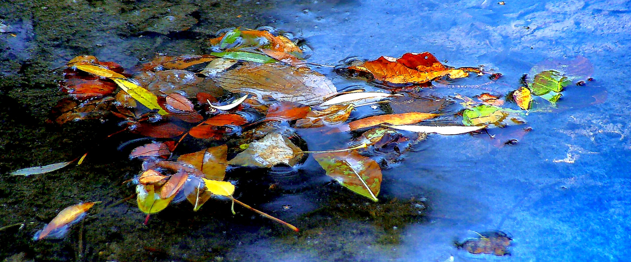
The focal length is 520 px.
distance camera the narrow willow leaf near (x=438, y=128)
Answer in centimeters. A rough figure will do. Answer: 45
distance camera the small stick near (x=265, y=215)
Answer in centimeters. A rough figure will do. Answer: 38
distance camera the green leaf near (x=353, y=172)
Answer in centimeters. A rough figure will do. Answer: 41
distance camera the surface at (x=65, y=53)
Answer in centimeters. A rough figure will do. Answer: 58
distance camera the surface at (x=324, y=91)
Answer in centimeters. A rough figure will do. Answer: 51
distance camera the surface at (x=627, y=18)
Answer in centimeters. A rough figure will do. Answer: 60
